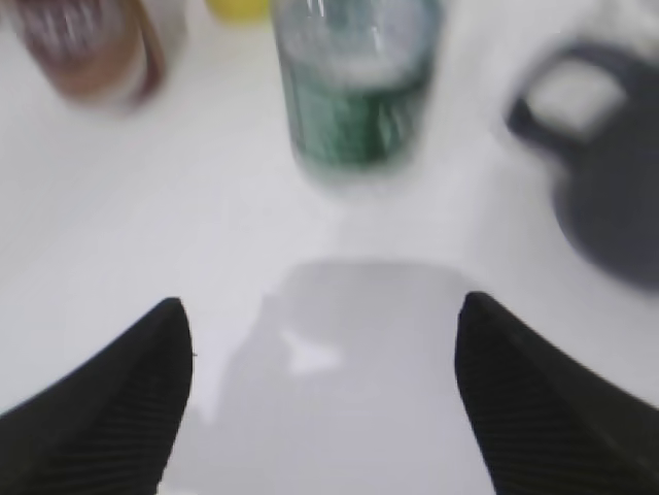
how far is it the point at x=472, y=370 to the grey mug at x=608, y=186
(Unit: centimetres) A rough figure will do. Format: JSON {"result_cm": 11}
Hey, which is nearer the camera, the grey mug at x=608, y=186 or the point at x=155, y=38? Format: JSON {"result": "grey mug at x=608, y=186"}
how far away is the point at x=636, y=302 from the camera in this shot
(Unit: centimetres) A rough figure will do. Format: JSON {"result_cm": 19}
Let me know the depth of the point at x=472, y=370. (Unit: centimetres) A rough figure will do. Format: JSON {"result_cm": 11}
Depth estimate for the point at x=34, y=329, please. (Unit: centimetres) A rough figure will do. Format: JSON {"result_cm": 20}
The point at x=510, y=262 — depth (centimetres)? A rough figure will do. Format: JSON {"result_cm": 20}
